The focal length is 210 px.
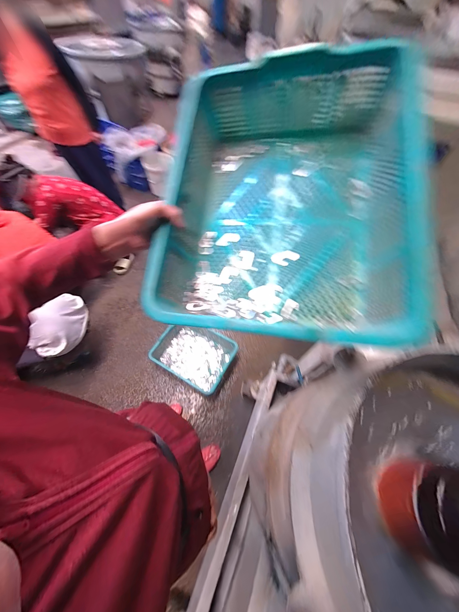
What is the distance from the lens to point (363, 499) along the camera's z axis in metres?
0.42

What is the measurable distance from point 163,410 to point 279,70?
70.3 cm

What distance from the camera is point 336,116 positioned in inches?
16.87

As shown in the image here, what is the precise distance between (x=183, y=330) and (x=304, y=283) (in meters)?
1.27

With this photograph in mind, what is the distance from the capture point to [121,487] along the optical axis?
21.1cm

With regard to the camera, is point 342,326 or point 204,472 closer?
point 342,326

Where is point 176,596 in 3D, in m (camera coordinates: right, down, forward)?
(-0.221, 1.225, 0.874)

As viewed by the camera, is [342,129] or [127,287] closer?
[342,129]

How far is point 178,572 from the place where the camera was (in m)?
0.39

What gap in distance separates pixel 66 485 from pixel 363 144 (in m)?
0.66

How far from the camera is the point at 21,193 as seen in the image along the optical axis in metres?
1.44

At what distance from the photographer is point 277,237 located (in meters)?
0.43

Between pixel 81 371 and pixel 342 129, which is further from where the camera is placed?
pixel 81 371

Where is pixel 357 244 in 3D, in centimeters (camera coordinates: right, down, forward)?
(23.8, -11.3, 39.5)

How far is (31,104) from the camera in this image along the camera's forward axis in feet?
4.60

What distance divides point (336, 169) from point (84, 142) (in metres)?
1.97

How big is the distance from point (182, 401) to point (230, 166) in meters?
1.26

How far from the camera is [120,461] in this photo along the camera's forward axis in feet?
0.75

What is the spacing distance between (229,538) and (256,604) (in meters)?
0.41

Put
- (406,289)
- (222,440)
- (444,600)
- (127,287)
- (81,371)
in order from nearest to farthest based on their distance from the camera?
(406,289)
(444,600)
(222,440)
(81,371)
(127,287)

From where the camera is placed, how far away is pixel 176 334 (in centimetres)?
154.1

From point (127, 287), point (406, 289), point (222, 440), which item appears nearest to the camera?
point (406, 289)

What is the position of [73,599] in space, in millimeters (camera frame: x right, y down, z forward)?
(-107, 201, 142)
